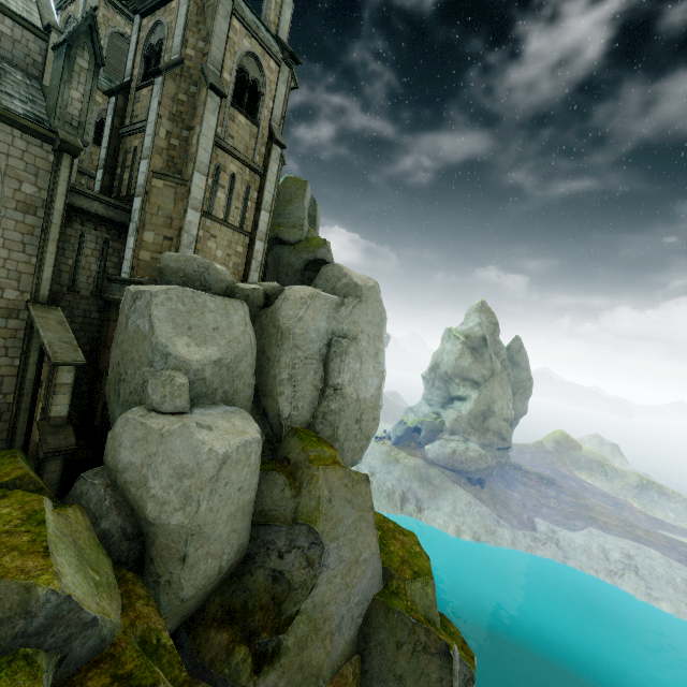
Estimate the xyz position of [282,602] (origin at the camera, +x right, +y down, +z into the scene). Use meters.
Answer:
(-2.15, 9.18, 12.16)

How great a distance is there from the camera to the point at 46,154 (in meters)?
12.9

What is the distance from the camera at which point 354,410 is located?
1805 cm

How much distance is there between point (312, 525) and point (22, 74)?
2103cm

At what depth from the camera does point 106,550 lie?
9922mm

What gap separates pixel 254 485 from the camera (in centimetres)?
1226

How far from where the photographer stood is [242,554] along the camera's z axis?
40.2ft

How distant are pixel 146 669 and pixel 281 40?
2639cm

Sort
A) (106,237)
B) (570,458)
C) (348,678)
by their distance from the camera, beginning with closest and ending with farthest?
(348,678)
(106,237)
(570,458)

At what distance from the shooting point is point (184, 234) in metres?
15.3

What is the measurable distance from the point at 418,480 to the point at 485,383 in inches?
807

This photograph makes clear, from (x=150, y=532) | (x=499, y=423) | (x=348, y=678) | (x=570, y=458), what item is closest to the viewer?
(x=150, y=532)

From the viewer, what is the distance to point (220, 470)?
1029cm

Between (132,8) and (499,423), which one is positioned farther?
(499,423)

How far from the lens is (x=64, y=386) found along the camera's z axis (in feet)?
38.4

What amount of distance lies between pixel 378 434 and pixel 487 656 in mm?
29997

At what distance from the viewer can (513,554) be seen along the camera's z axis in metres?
41.4

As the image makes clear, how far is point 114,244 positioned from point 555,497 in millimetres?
63775

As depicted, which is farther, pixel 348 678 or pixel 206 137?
pixel 206 137

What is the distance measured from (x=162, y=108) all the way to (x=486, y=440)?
182ft

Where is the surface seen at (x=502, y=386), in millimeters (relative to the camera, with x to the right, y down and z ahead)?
(27670, 7546, 59625)

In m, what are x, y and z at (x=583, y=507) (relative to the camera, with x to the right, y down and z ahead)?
(35.18, 24.01, 50.38)

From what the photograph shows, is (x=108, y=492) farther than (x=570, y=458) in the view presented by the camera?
No
